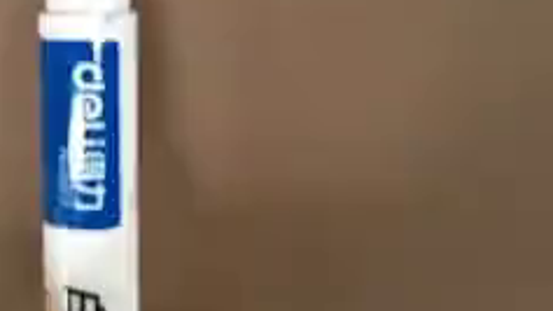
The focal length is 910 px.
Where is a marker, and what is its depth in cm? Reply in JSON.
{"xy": [87, 24], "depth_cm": 12.8}
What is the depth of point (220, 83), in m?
0.15
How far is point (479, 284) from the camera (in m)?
0.16
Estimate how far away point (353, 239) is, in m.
0.16
